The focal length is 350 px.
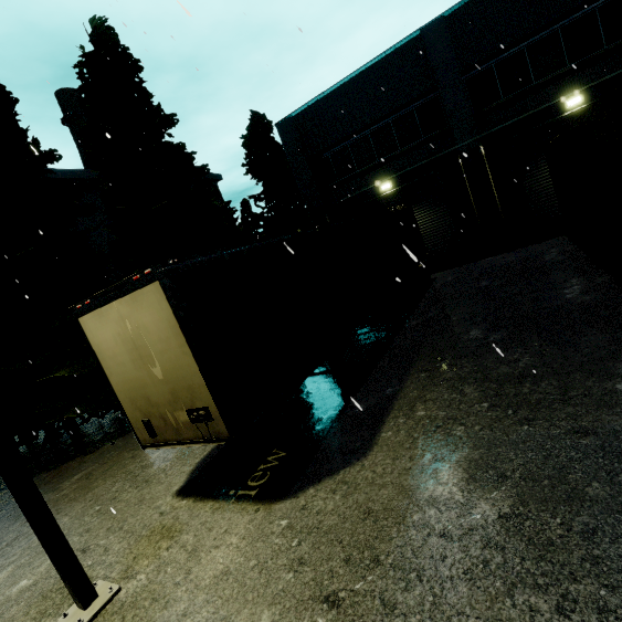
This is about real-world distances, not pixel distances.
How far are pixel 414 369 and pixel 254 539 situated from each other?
4.45 m

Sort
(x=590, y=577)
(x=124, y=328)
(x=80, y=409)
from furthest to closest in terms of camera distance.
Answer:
1. (x=80, y=409)
2. (x=124, y=328)
3. (x=590, y=577)

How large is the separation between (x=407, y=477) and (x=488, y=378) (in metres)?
2.54

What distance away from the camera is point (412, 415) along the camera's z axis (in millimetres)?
5755

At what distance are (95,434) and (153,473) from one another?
6.54 meters

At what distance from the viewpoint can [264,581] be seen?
151 inches

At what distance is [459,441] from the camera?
470 cm

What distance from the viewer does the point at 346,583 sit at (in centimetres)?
341

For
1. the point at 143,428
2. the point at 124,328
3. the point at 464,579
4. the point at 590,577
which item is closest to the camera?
the point at 590,577

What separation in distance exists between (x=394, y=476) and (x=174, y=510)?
12.3ft

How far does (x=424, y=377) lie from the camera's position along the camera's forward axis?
692 centimetres

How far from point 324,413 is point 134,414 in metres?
3.39

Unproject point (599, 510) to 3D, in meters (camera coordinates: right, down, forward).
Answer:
(2.58, 1.78, 3.06)

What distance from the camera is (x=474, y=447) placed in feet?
14.6

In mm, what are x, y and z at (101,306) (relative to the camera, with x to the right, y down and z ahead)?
(-3001, -66, 5226)

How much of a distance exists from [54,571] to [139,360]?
3.56 metres

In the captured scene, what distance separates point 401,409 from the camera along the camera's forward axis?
6100 millimetres

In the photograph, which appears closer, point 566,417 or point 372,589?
point 372,589

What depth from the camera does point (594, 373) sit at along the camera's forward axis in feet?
16.1

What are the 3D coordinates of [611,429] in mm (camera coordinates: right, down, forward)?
(3400, 1335, 3853)

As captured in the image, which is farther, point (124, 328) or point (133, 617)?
point (124, 328)

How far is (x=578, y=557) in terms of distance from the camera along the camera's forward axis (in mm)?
2782
